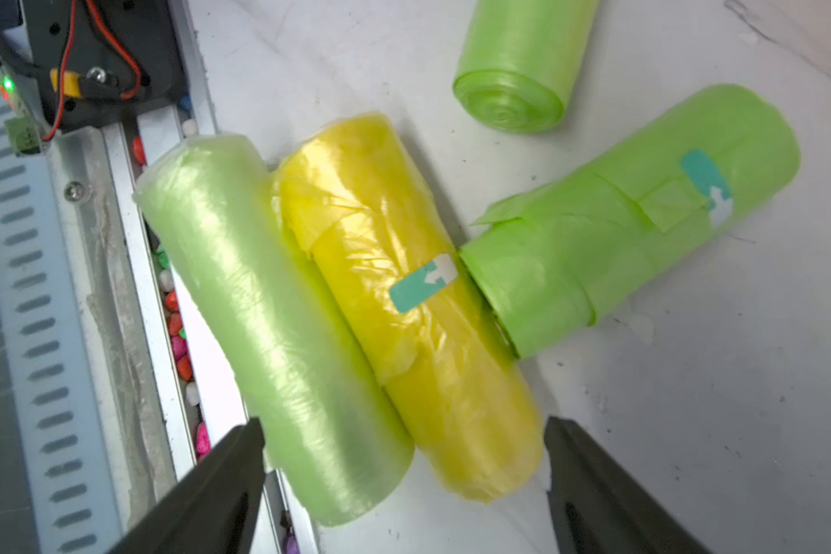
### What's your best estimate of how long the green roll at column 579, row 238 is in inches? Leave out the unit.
4.9

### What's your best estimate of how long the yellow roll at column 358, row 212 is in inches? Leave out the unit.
5.4

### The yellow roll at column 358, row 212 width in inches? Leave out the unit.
1.8

